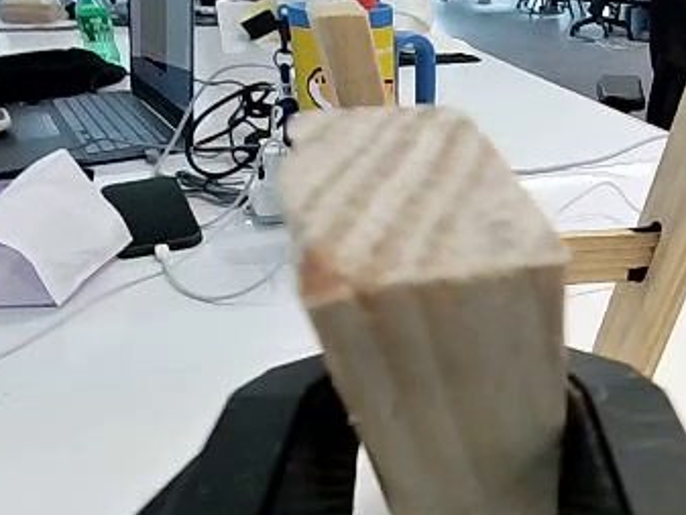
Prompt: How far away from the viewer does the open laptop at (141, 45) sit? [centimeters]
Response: 103

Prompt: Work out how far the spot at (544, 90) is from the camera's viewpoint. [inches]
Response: 40

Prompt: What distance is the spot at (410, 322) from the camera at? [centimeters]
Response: 6

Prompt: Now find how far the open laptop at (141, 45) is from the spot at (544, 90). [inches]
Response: 25

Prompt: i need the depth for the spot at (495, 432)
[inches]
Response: 3

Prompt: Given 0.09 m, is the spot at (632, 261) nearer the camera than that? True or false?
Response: false

